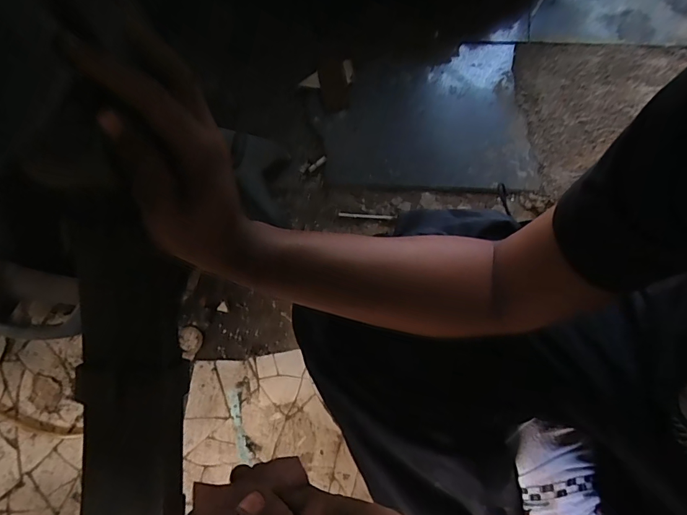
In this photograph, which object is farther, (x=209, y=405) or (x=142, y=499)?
(x=209, y=405)

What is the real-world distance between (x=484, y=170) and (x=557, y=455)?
41.9 cm

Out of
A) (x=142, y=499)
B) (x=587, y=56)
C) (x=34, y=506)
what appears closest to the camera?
(x=142, y=499)

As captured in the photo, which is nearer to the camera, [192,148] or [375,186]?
[192,148]

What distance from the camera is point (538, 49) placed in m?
0.686

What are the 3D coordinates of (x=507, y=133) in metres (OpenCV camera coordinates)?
(0.264, -0.200, 0.663)

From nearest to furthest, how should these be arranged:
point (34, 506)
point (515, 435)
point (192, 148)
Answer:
point (192, 148) < point (515, 435) < point (34, 506)

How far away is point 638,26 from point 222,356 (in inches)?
32.70

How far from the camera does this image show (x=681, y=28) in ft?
2.121

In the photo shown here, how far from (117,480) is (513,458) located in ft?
1.203

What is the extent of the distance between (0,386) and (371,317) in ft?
1.806

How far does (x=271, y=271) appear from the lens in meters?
0.323

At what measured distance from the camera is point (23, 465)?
0.550m

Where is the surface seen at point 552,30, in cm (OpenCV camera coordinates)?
(34.6, -37.5, 67.8)

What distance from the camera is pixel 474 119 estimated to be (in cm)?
67.0

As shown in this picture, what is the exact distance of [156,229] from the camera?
0.930ft

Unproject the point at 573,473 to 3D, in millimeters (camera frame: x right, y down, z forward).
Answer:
(233, 218, 415)

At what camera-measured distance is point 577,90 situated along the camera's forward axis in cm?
66.2

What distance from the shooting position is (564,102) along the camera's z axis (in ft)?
2.166

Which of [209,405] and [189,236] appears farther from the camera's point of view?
[209,405]

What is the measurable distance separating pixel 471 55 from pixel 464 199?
265 mm

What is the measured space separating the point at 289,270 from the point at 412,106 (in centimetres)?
45.5

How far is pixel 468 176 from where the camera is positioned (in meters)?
0.659
